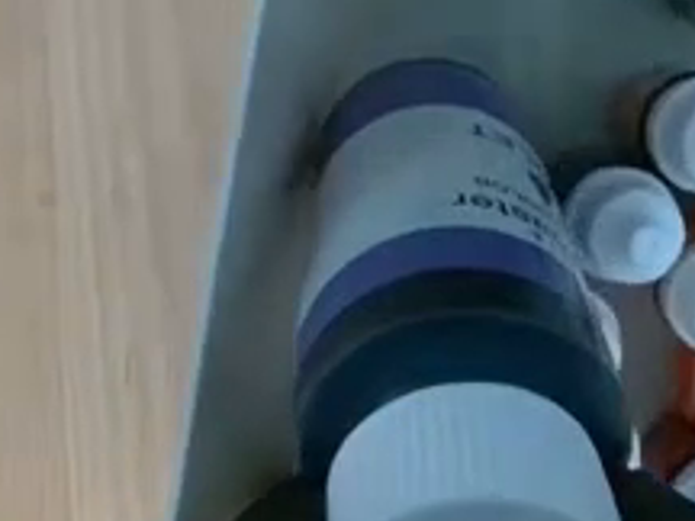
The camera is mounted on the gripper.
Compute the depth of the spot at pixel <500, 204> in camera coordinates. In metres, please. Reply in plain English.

The camera depth at the spot at pixel <500, 204> is 0.115 metres.

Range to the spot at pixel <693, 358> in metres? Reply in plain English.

Relative to the camera, the spot at pixel <693, 358> sits at a depth of 0.175 metres.

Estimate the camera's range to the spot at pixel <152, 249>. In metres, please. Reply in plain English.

Judging by eye, the spot at pixel <152, 249> is 0.199 metres from the camera.

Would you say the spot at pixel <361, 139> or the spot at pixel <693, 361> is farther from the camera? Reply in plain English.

Of the spot at pixel <361, 139> and the spot at pixel <693, 361>, the more distant from the viewpoint is the spot at pixel <693, 361>.

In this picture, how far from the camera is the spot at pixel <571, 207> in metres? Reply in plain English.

Relative to the camera, the spot at pixel <571, 207> sits at a depth of 0.161 metres.

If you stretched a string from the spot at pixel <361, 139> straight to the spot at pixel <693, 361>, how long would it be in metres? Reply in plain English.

As the crow flies, the spot at pixel <361, 139> to the spot at pixel <693, 361> is 0.075 metres.

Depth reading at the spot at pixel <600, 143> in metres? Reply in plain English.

The z-distance from the camera to the spot at pixel <600, 143> is 0.188 metres.

